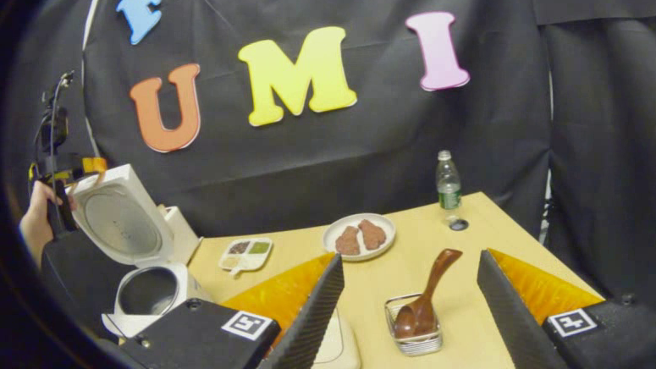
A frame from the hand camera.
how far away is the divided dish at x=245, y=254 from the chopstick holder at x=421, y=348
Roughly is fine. 57 cm
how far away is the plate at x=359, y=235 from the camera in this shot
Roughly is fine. 74 cm
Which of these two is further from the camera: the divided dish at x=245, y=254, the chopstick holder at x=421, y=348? the divided dish
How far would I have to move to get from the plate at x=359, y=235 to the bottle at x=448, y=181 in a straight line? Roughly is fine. 29 cm
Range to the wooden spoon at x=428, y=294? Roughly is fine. 35 cm
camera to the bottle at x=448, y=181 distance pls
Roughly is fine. 62 cm
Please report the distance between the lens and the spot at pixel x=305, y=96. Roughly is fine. 83 cm
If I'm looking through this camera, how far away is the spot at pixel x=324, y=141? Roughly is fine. 86 cm
